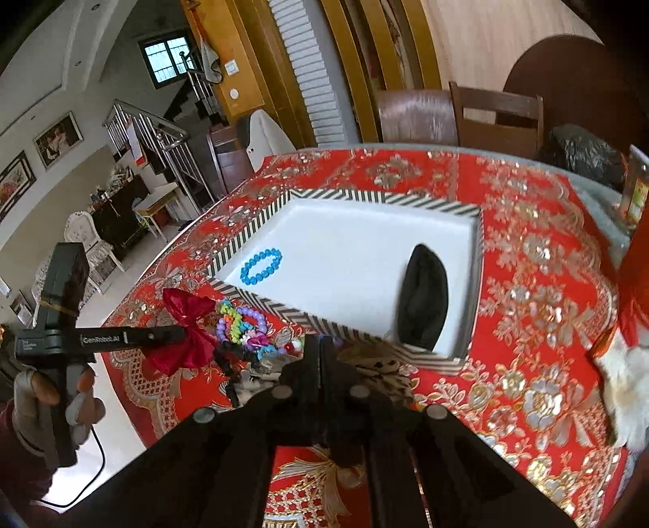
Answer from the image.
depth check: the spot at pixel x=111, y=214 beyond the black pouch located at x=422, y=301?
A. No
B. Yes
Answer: B.
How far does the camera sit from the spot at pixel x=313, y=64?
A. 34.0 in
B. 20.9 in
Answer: A.
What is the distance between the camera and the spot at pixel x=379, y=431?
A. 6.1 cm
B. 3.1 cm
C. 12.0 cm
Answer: A.
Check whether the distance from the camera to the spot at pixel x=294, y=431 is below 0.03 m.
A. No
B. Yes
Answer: A.
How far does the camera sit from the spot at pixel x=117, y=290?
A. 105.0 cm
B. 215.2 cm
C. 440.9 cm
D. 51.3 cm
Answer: B.
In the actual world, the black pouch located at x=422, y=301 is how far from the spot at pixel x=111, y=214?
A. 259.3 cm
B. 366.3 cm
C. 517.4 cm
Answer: B.
